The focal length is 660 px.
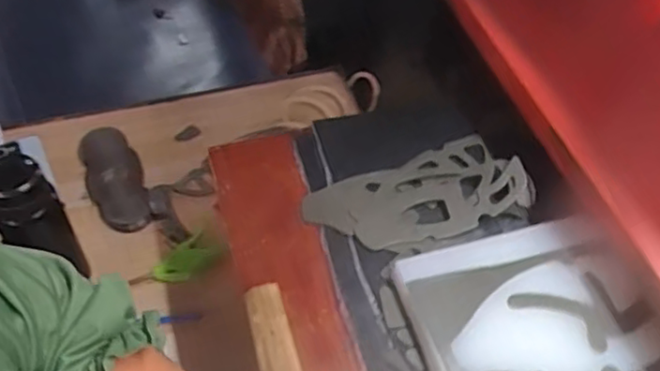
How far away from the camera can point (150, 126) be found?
1089mm

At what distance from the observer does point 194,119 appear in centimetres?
110.7

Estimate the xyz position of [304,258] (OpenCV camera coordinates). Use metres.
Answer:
(-0.025, 0.069, 0.624)

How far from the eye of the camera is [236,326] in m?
0.859

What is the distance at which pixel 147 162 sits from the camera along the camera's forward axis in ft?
3.479

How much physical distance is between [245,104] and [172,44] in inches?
22.09

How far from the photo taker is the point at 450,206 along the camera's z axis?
2.142 feet

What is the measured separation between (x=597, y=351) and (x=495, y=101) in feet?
0.976

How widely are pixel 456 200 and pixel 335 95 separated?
0.533m

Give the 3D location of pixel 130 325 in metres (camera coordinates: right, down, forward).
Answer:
(-0.131, 0.092, 0.431)

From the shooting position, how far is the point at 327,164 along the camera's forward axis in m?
0.700

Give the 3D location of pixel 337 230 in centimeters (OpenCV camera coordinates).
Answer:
(0.7, 4.5, 64.2)

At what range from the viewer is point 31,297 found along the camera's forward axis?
380 mm

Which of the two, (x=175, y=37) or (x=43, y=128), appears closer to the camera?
(x=43, y=128)

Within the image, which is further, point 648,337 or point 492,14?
point 492,14

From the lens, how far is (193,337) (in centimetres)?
86.7

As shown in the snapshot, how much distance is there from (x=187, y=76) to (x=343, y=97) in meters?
0.537

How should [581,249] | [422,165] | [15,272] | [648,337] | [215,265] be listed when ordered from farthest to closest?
1. [215,265]
2. [422,165]
3. [581,249]
4. [648,337]
5. [15,272]

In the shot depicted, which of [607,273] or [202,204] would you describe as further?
[202,204]

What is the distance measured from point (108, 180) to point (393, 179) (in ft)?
1.717

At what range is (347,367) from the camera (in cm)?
55.9

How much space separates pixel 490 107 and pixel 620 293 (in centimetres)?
25.0

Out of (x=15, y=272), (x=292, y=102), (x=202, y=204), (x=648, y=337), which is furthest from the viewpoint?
(x=292, y=102)
